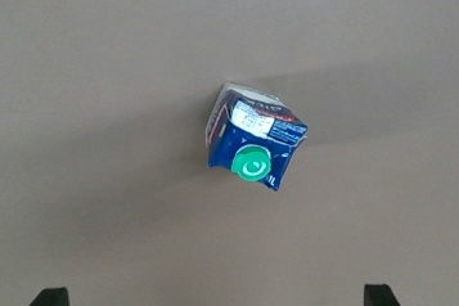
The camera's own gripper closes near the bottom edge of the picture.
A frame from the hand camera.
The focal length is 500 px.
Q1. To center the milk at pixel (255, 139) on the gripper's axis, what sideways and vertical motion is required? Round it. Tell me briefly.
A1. About 0.02 meters to the right and 0.00 meters up.

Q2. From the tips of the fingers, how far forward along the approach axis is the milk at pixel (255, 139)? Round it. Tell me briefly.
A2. Looks like 0.27 meters.

